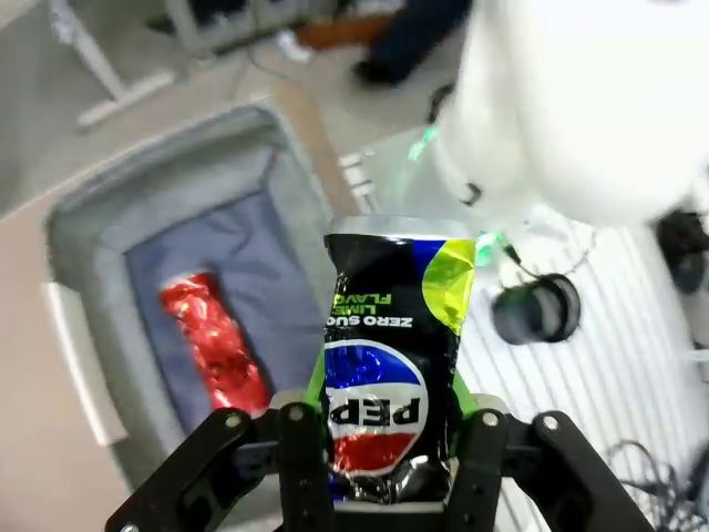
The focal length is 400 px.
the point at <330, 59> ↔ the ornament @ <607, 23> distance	No ornament in this image.
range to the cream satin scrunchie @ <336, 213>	Cream satin scrunchie not visible.
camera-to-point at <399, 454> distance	0.110 meters.
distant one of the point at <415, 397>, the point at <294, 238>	The point at <294, 238>.
